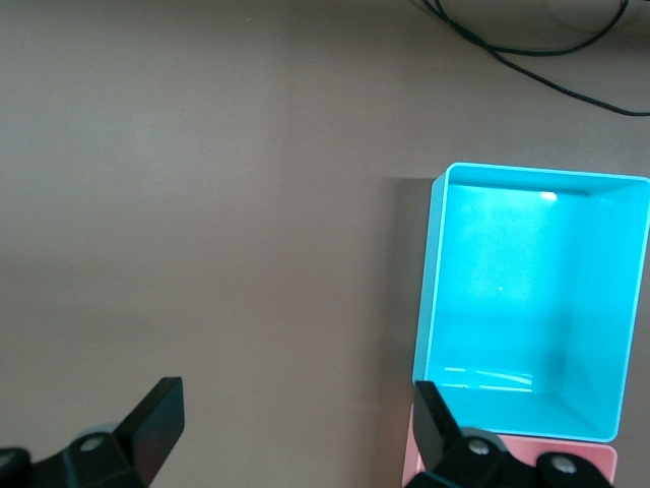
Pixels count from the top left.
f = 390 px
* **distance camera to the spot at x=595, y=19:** 0.526 m
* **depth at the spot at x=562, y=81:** 0.534 m
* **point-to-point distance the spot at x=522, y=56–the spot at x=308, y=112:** 0.302 m
